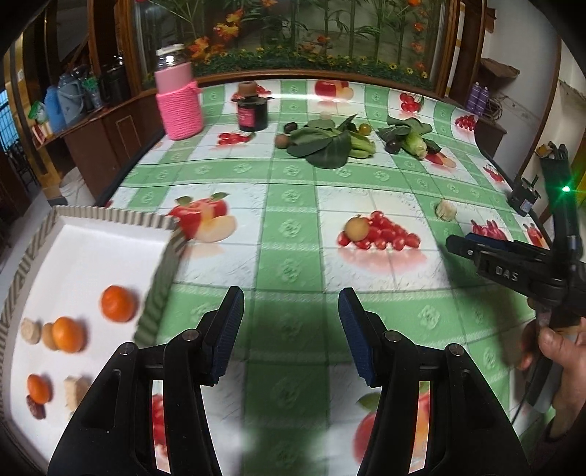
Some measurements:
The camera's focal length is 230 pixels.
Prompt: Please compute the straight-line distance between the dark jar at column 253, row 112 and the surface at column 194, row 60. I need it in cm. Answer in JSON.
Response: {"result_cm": 97.4}

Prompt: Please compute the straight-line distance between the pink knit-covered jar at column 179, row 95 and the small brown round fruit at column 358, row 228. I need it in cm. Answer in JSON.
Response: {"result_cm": 35.7}

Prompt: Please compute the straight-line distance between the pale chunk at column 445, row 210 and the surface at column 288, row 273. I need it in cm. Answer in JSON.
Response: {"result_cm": 21.1}

